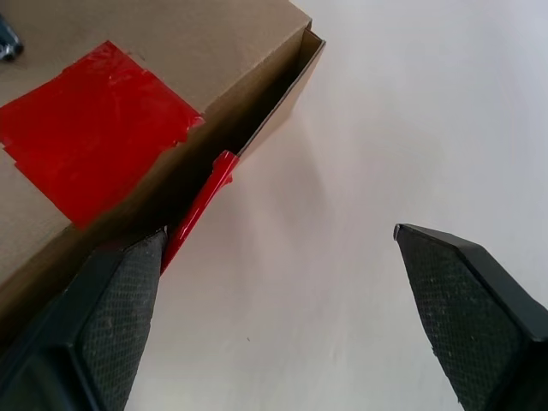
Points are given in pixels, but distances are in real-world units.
How far is pixel <466, 253> away from pixel <177, 102>? -> 0.084 m
From the camera's viewpoint, is pixel <177, 102> closer in than pixel <447, 303>? -> No
How far away from the viewer does pixel <466, 253> sit? -> 0.074 m
How far back from the lens is pixel <377, 367>? -> 0.132 m
From the camera, how far is pixel <539, 258>? -> 0.150 m
0.2 m — is pixel <419, 291> closer than that to the camera? -> Yes
Can you tell how far pixel <347, 271> is from the camera? -> 0.146 m
